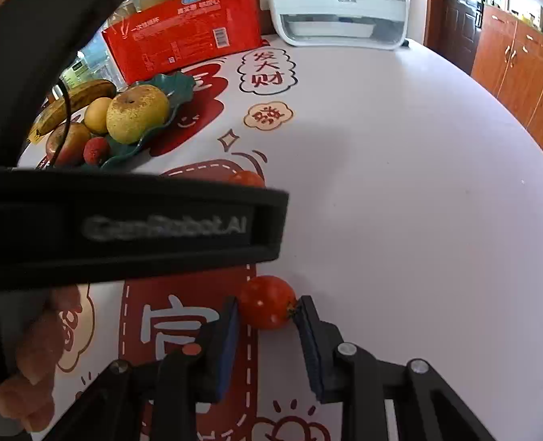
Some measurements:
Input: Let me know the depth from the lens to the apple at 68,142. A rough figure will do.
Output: Around 0.21 metres.
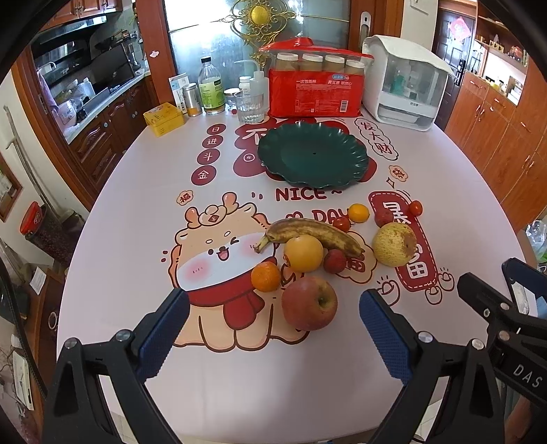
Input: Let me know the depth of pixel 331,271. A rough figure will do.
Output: Around 0.28 metres.
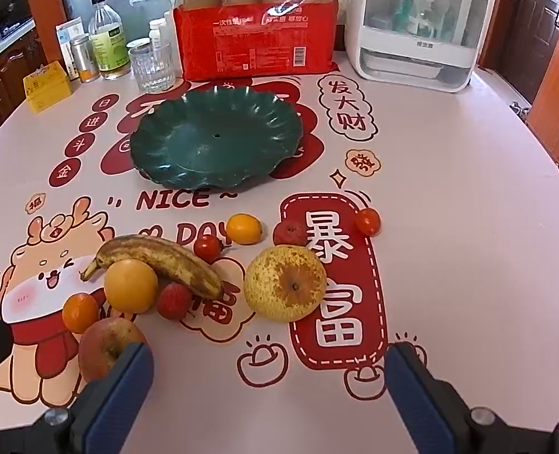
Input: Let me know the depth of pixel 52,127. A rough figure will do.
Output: Around 0.53 metres.
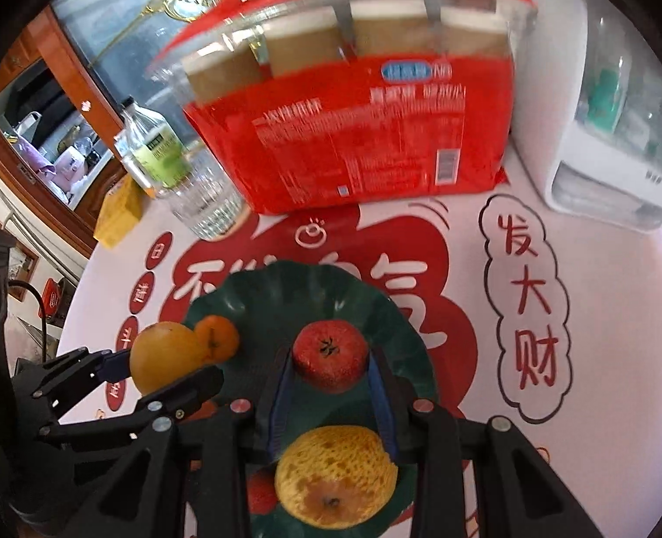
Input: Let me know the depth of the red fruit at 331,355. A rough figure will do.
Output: Around 0.11 metres.
